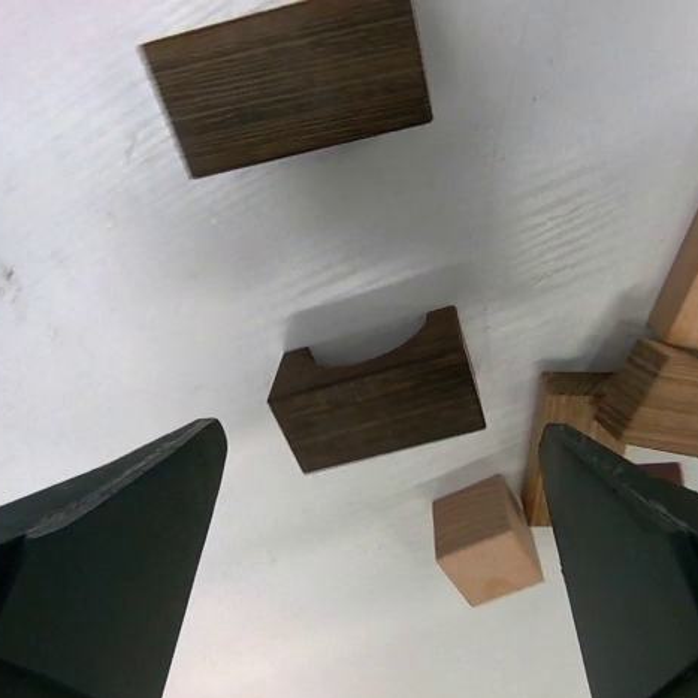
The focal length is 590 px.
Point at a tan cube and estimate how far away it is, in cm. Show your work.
Position in the image: (488, 553)
Edge pixels: (462, 490), (503, 595)
Apparent span = √((503 - 462)² + (595 - 490)²) = 113 px
Actual span ≈ 4.0 cm
Depth = focal length × actual span / apparent span = 590 × 4.0 / 113 = 20.9 cm
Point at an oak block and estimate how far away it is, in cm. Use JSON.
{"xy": [676, 402], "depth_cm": 17.4}
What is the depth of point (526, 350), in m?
0.20
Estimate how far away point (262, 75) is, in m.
0.13
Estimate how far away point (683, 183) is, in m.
0.17
